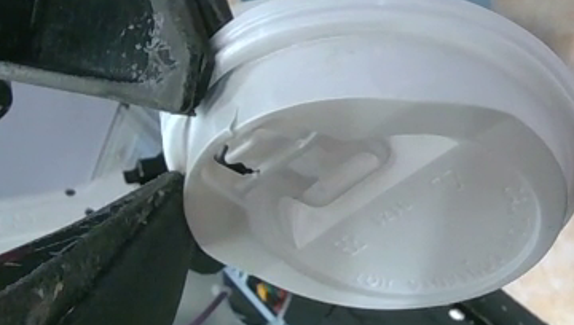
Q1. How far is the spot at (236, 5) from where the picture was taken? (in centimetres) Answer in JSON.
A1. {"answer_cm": 43.2}

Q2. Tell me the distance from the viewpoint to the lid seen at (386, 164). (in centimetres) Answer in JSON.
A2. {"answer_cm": 13.9}

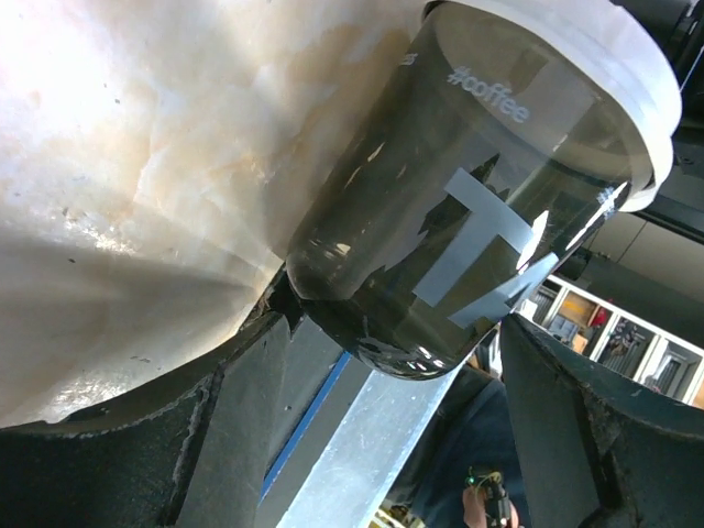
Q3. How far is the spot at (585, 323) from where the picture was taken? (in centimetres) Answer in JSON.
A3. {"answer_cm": 335.0}

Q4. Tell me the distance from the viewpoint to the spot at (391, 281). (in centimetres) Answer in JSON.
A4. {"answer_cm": 11.6}

